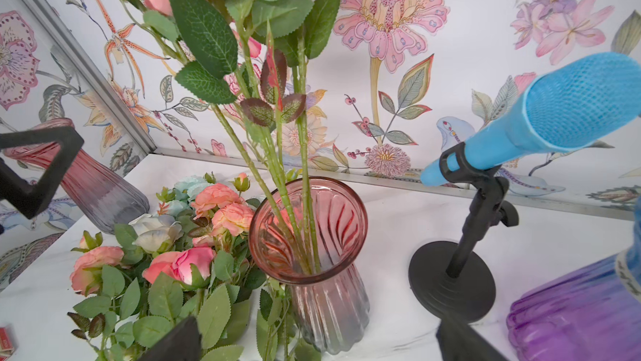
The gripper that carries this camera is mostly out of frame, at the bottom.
Question: left/right + up/down from the gripper's centerline to the stem seen at (374,65)
Answer: right by 8.6cm / up by 8.9cm

Question: How far forward of the tool tip is the vase seen at (329,294), along the tool axis?
Answer: ~10.0cm

Question: is it lined up with the vase seen at (329,294) within 4cm or not
(yes/no)
Answer: no

Question: What's the lateral misalignment of the blue microphone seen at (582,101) relative to the jaws?
Answer: right by 14.2cm

Question: Identify whether the end effector should move up or down in the wrist image to point at the blue microphone.
Answer: up

Question: Tool tip moves 70cm along its heading. Still short of the stem seen at (374,65) afterwards? (yes/no)
Answer: no

